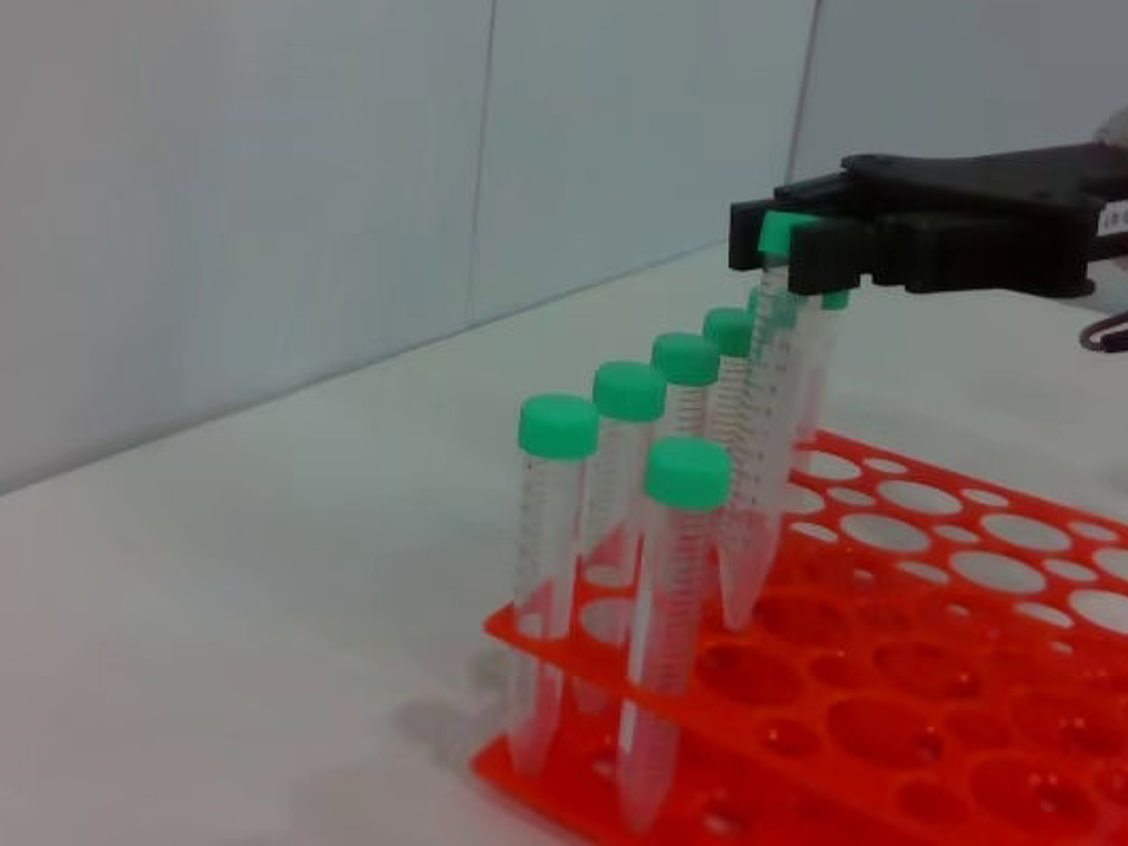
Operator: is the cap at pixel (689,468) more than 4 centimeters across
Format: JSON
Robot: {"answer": false}
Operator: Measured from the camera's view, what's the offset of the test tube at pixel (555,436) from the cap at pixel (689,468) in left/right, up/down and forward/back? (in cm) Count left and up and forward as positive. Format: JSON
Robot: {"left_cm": 3.0, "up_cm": 0.6, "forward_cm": 2.0}
